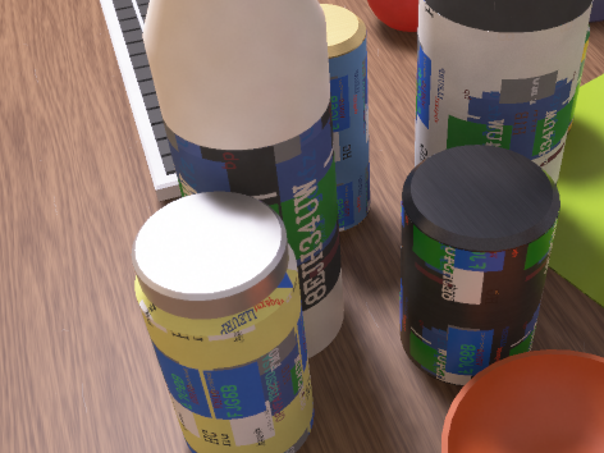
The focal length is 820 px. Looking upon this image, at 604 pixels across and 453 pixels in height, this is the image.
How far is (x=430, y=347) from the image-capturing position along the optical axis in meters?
0.416

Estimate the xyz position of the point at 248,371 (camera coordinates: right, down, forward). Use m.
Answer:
(-0.022, 0.061, 0.344)

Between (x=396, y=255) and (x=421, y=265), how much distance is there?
0.123 m

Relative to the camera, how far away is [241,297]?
317 mm

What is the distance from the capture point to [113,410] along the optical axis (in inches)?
17.29

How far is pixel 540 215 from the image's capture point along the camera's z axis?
0.364 m

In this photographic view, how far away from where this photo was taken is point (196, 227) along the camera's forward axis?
34.1 cm

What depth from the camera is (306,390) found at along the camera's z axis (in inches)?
15.38

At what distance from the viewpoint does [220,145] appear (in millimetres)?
348

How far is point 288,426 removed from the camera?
0.386 metres

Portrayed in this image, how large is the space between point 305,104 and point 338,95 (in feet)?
0.348

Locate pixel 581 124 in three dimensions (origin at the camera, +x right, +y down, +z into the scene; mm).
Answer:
(202, -74, 585)

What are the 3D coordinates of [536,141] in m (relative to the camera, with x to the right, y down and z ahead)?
(0.126, -0.046, 0.436)

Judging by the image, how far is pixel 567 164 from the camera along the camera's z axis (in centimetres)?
55.4
